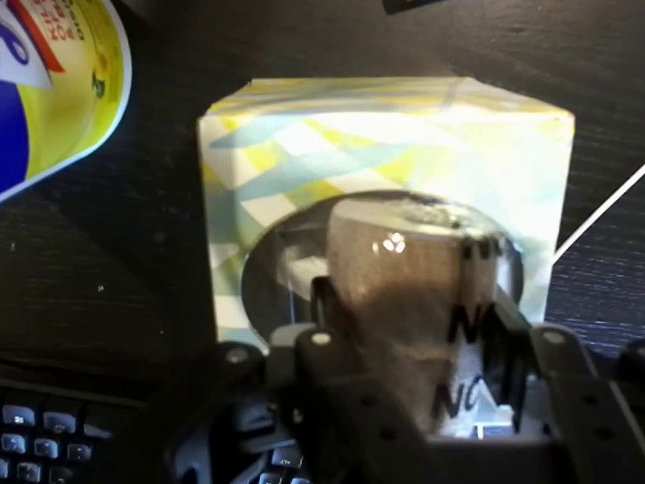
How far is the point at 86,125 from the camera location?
240mm

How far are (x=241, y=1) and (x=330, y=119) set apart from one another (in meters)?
0.145

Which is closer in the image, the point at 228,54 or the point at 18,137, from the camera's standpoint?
the point at 18,137

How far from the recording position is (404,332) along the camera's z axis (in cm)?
15.2

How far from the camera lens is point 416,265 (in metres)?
0.149

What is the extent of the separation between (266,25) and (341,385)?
224 mm

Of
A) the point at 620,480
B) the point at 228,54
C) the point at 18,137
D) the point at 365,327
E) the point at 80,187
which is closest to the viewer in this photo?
the point at 620,480

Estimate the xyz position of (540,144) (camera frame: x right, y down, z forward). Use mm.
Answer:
(63, -28, 167)

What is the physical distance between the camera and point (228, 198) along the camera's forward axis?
175mm

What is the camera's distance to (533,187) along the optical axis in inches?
6.83

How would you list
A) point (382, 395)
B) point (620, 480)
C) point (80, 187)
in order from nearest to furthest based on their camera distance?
point (620, 480), point (382, 395), point (80, 187)

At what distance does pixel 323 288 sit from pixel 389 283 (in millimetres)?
18

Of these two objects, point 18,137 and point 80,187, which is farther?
point 80,187

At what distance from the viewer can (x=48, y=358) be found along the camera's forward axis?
1.119 feet

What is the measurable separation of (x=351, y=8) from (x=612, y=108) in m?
0.143

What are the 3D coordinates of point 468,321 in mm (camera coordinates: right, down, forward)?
(39, 21, 152)

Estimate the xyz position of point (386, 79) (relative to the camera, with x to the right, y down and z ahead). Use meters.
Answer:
(0.031, -0.079, 0.281)

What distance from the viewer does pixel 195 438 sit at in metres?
0.093

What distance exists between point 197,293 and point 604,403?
26.1 cm

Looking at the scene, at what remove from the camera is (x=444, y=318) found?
15.1 centimetres

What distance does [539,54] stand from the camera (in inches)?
11.35

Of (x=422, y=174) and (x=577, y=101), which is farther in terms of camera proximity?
(x=577, y=101)

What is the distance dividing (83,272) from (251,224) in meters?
0.187
